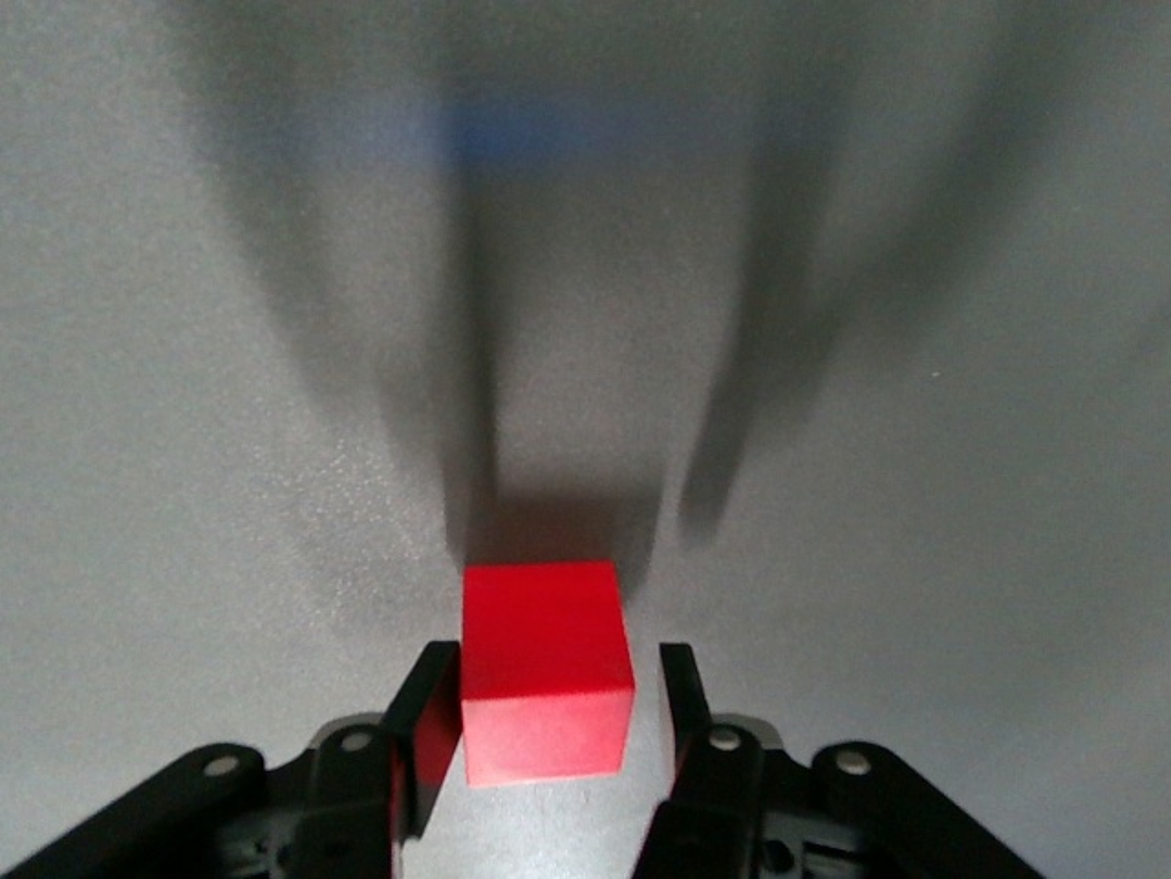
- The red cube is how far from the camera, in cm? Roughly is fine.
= 14
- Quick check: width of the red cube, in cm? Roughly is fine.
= 3
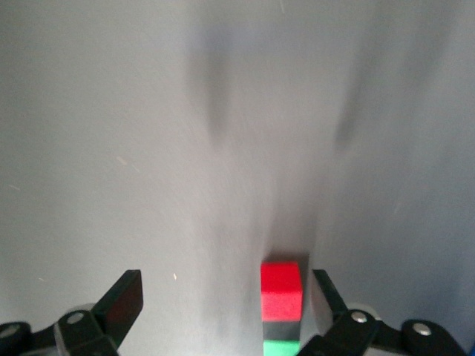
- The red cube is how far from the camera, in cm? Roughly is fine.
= 25
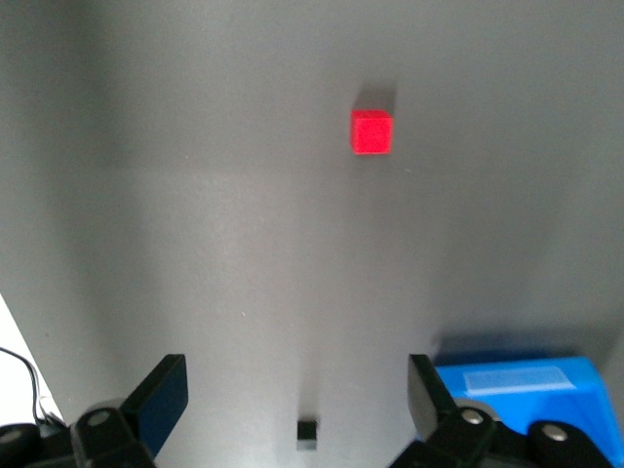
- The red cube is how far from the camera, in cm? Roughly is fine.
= 36
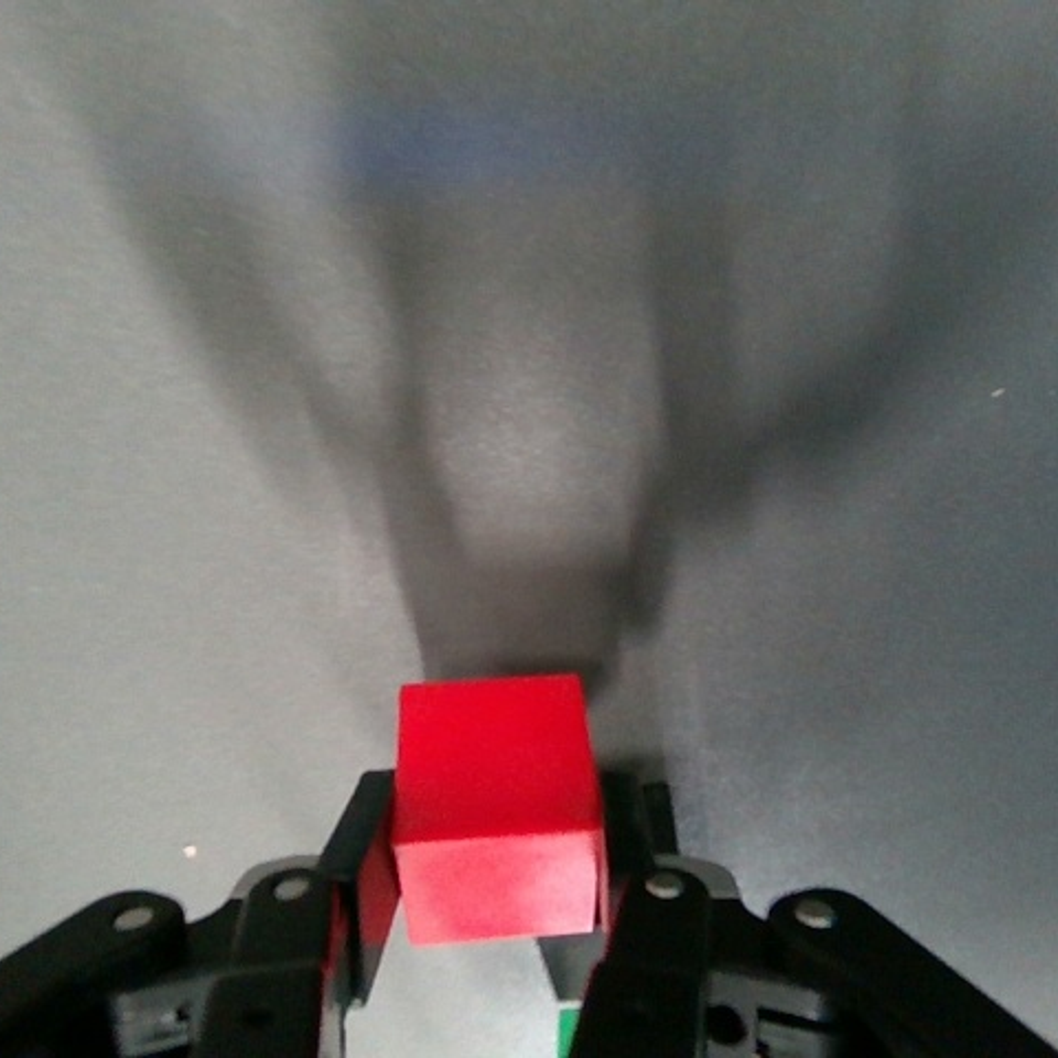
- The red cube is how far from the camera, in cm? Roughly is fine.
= 14
